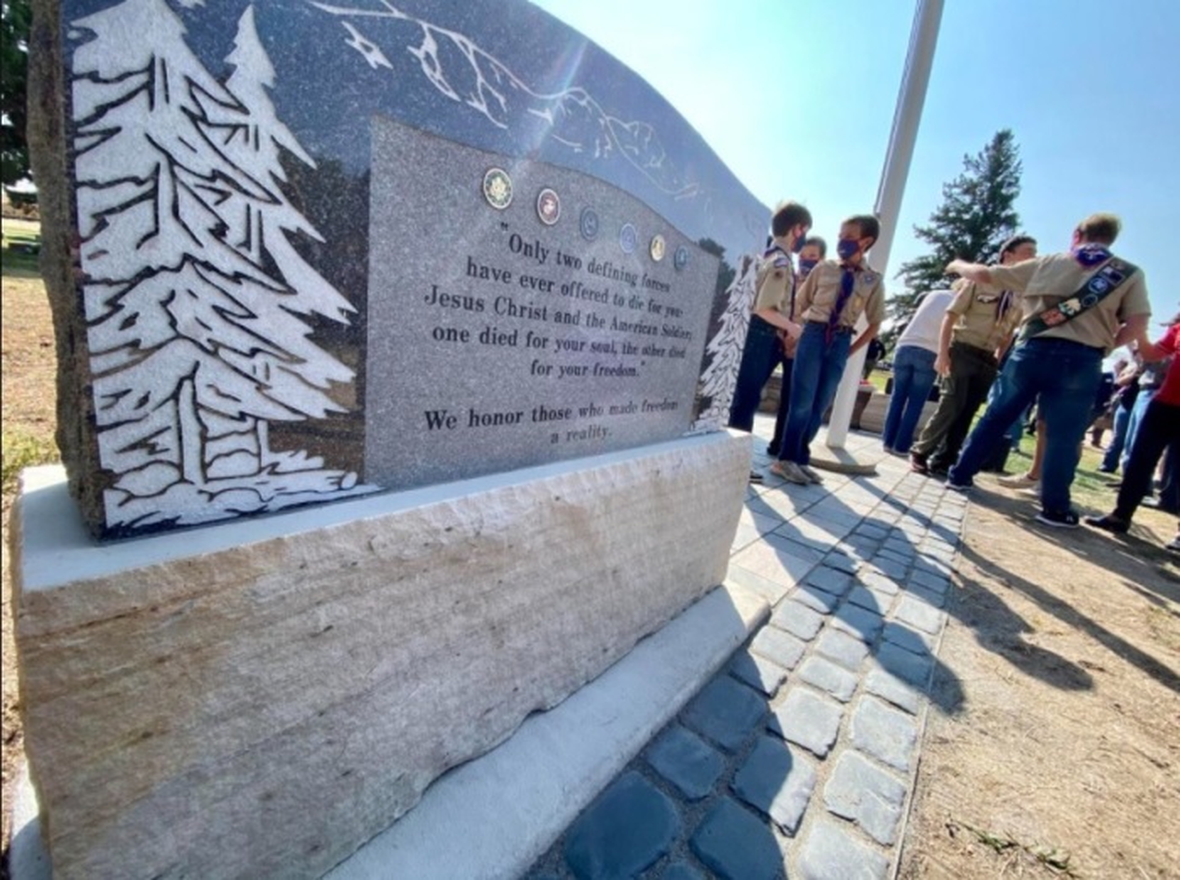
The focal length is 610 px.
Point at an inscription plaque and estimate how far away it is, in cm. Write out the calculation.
Pixel: (516, 317)
Opposite edges: (371, 253), (691, 395)
Size in pixels = √((691 − 371)² + (395 − 253)²) = 350 px
Actual size ≈ 81.5 cm
Depth = focal length × actual size ÷ size in pixels = 610 × 81.5 ÷ 350 = 142.0 cm
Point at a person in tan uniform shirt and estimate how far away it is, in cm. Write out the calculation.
Pixel: (1061, 353)
Opposite edges: (1037, 518), (1098, 214)
Size in pixels = √((1098 − 1037)² + (518 − 214)²) = 310 px
Actual size ≈ 169.3 cm
Depth = focal length × actual size ÷ size in pixels = 610 × 169.3 ÷ 310 = 333.1 cm
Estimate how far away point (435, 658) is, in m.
1.333
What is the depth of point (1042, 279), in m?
3.350
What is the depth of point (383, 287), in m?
1.215
